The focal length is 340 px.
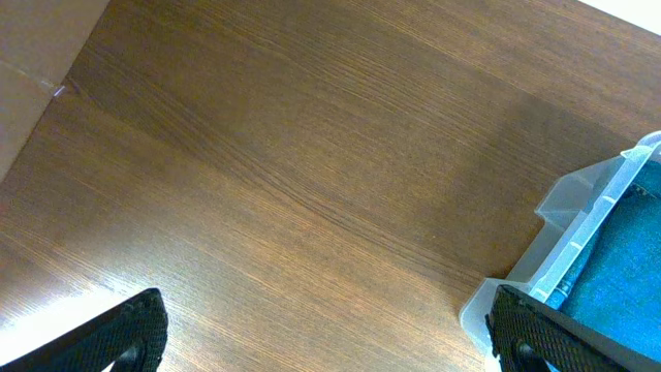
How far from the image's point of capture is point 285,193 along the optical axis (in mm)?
433

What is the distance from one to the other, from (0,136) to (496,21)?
659mm

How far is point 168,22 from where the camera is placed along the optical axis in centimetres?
46.3

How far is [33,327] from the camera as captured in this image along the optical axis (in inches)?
16.73

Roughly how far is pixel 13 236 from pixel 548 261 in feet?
2.084

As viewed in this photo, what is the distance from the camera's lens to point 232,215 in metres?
0.432

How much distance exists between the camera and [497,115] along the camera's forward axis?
43.5 cm

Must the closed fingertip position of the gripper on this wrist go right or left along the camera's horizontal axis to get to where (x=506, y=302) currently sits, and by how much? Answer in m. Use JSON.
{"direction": "right", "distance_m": 0.047}

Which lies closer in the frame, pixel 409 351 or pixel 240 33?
pixel 409 351

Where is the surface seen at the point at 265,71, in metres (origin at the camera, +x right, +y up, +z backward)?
(-0.090, 0.155, -0.451)

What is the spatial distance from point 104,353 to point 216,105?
0.419 m

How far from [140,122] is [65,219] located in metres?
0.161

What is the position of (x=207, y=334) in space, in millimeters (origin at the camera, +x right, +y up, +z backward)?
(-157, -184, -417)

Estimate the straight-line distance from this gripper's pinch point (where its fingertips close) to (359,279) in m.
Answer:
0.335

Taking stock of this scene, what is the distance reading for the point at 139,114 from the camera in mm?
450

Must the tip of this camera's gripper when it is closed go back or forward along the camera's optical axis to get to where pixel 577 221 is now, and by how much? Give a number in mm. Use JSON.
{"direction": "forward", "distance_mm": 218}

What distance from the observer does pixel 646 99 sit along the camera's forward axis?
430 mm

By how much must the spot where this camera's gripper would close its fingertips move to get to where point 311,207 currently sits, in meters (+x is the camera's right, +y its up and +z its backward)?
(-0.026, 0.008, -0.335)

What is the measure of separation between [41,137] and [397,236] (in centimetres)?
49.4

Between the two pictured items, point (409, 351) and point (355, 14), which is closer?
point (409, 351)

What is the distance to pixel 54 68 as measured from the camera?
0.439 metres

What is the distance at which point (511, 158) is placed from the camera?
428 mm

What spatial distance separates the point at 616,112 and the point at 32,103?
761mm

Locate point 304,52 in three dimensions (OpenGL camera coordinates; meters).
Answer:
(-0.038, 0.182, -0.452)
